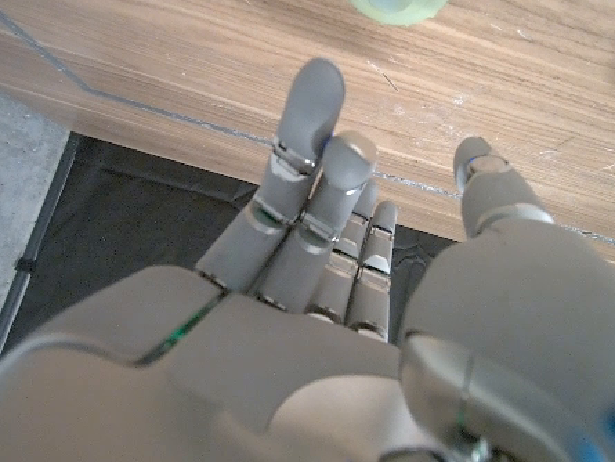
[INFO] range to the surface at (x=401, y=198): 19.5 inches.
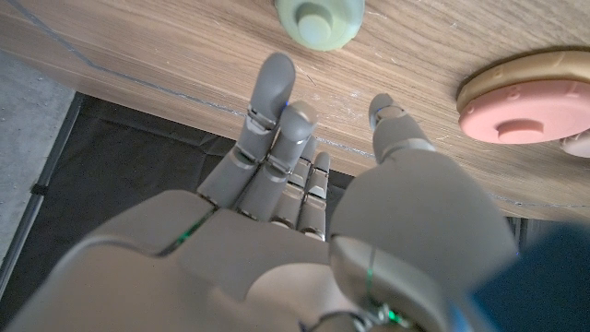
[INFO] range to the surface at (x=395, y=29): 6.3 inches.
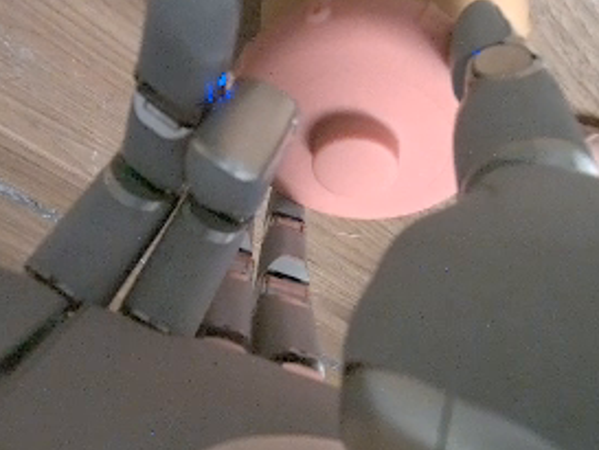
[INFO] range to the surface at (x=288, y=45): 5.2 inches.
